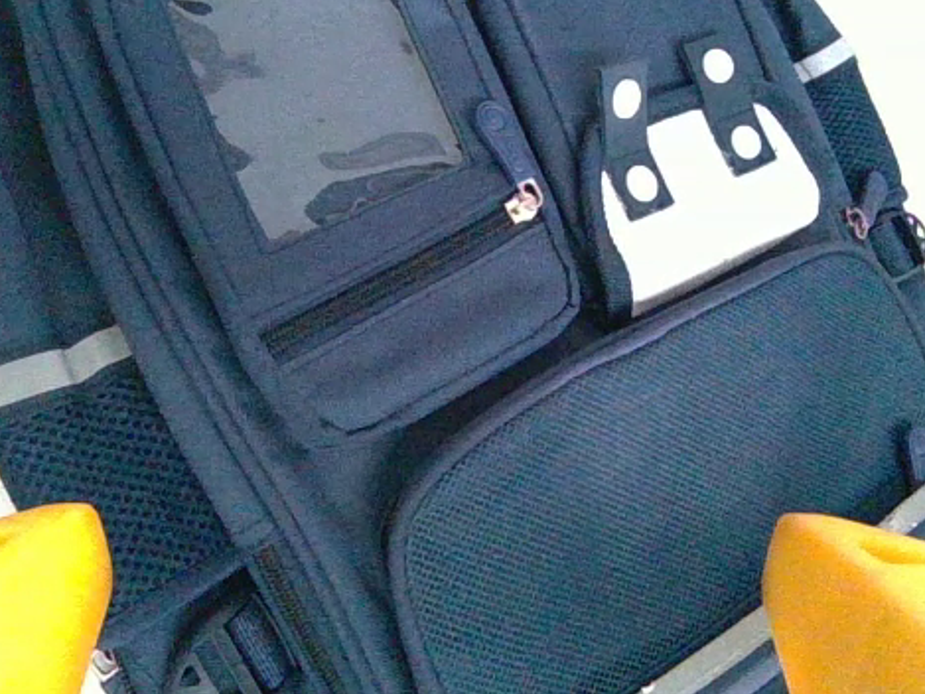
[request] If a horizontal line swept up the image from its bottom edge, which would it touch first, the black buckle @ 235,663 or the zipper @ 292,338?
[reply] the black buckle
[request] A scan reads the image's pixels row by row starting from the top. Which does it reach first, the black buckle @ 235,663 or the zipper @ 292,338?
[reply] the zipper
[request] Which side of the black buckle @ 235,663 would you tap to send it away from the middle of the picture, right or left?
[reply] right
